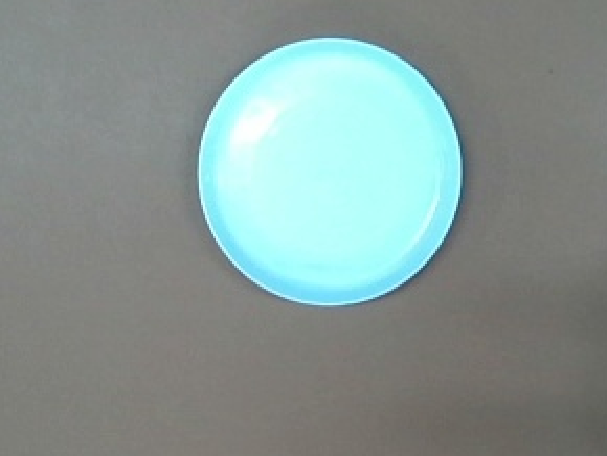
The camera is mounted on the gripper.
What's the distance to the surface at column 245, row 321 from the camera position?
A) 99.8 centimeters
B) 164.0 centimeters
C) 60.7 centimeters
C
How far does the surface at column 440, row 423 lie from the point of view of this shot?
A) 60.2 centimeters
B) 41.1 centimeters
A
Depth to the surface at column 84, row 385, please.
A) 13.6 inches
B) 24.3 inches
B
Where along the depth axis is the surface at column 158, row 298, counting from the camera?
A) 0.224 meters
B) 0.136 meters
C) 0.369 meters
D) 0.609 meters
D
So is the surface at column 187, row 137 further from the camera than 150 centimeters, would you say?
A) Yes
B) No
B
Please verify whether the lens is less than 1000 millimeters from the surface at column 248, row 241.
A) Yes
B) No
A
